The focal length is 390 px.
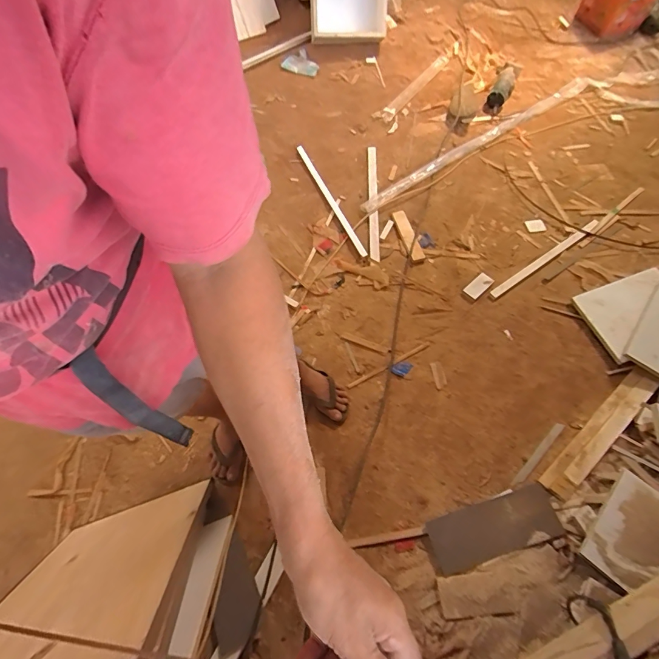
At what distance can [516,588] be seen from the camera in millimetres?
895

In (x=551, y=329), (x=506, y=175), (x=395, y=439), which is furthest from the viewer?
(x=506, y=175)

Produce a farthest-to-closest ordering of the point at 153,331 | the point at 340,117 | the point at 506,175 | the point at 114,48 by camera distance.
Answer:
the point at 340,117, the point at 506,175, the point at 153,331, the point at 114,48

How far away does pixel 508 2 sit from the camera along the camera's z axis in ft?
6.598

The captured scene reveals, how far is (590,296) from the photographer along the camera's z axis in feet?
4.072

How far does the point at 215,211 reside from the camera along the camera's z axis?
0.759ft

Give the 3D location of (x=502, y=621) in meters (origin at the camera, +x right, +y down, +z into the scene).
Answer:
(0.381, 0.643, 0.861)

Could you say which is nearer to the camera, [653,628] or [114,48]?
[114,48]

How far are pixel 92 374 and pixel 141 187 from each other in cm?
22.0

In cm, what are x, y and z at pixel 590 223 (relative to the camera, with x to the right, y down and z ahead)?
(92.9, -37.9, 139.1)

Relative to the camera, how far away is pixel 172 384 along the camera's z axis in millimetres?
551

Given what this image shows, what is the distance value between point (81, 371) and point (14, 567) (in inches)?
40.00

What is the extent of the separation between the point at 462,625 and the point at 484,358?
26.60 inches

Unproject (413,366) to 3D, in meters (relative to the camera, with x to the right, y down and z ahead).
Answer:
(0.255, 0.113, 1.187)

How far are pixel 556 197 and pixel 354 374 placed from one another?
1.031m

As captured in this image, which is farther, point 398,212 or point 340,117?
point 340,117

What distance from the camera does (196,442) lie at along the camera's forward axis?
3.658 ft

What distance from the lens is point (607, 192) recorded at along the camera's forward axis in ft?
4.817

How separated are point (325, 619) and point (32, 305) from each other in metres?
0.284

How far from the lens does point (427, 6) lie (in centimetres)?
193.7

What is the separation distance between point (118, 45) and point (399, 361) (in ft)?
3.635

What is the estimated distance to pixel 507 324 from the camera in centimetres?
123.5
